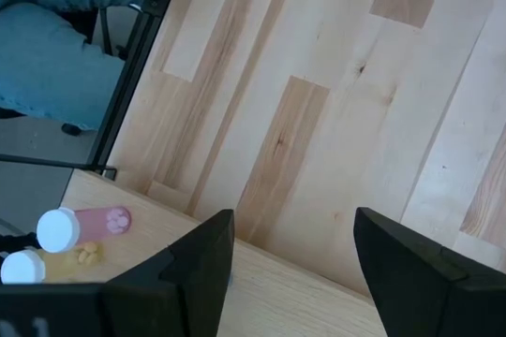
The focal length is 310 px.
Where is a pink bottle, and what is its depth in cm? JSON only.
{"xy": [68, 227], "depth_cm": 18.8}
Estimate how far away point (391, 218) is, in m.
0.25
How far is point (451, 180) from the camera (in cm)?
24.5
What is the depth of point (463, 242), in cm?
24.1
